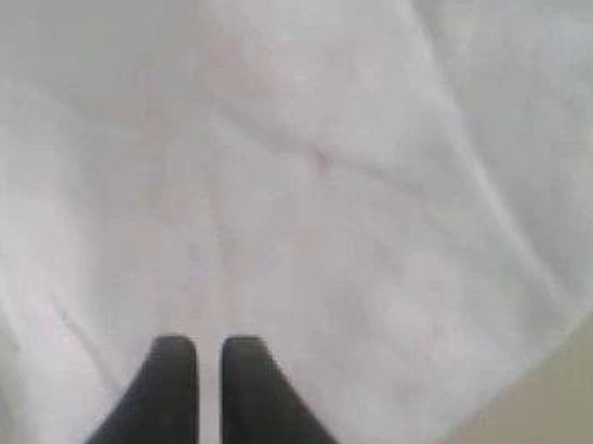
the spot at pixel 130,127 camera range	0.161 meters
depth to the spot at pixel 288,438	0.087 meters
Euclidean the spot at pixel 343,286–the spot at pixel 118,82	0.066 meters
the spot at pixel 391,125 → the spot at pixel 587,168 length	0.051 meters
